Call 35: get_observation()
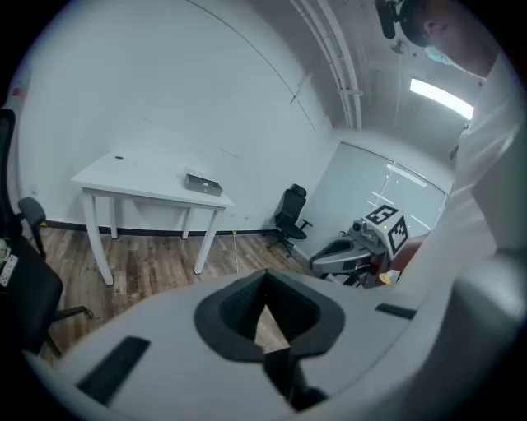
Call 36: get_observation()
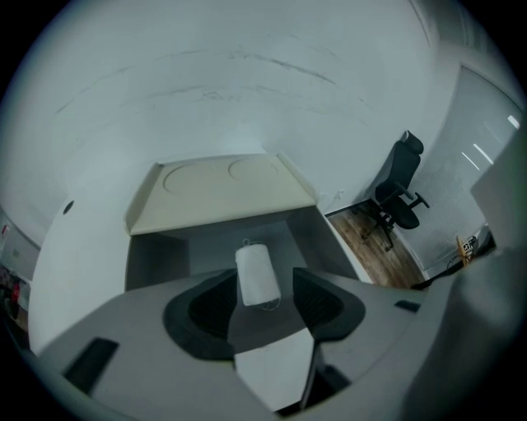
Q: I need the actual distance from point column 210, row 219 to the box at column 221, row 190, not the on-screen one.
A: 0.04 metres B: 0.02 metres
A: A
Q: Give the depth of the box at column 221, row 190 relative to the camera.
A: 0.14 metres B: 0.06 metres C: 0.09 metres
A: A
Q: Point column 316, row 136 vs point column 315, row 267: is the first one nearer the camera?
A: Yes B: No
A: B
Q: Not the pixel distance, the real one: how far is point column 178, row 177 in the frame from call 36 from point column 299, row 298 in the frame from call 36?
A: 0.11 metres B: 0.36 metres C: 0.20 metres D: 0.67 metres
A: C
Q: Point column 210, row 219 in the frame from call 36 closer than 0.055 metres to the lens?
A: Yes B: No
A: B
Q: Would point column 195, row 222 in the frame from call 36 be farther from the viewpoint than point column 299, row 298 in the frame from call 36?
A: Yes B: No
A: A
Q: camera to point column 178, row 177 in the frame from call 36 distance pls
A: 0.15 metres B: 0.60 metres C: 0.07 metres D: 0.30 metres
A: A
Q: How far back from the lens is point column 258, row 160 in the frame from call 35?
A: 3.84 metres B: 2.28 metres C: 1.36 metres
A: C
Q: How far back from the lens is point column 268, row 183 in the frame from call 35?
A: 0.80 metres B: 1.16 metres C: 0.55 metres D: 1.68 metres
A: D
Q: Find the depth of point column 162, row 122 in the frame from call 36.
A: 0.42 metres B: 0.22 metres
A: B
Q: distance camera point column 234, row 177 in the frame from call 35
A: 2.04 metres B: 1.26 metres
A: B
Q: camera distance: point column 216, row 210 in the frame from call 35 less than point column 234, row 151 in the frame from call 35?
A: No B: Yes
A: B
